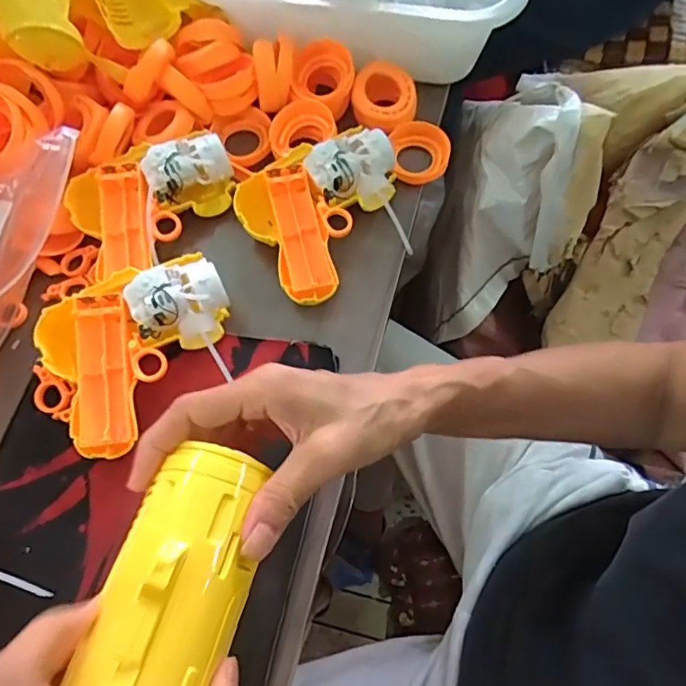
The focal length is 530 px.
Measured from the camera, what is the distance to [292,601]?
340mm

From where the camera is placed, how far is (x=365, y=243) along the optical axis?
0.46 meters

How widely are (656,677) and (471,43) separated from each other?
46.5 cm

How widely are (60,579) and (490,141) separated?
1.639 ft

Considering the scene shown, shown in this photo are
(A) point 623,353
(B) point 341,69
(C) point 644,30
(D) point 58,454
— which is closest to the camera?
(A) point 623,353

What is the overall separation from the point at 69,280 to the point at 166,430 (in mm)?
262

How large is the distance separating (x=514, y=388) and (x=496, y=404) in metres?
0.01

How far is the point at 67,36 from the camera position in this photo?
0.45 meters

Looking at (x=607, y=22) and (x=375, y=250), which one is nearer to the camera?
(x=375, y=250)

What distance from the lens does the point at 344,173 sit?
1.474 ft

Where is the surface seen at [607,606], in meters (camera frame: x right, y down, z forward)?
(0.136, 0.136, 0.258)

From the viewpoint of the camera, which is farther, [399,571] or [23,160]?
[399,571]

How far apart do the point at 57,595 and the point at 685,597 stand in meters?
0.36

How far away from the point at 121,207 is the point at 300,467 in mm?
316

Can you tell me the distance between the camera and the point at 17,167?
42.5 centimetres

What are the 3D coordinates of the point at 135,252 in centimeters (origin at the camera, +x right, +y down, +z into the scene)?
(-16.6, -7.1, 44.9)

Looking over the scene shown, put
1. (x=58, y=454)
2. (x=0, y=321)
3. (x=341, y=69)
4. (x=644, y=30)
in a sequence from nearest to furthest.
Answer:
(x=58, y=454) < (x=0, y=321) < (x=341, y=69) < (x=644, y=30)

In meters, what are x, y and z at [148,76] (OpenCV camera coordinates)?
(-0.165, -0.228, 0.489)

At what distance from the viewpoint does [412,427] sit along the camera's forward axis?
26.5cm

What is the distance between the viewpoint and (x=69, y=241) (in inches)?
18.00

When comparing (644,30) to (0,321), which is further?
(644,30)

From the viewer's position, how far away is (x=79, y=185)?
457 mm

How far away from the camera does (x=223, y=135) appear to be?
1.719 feet
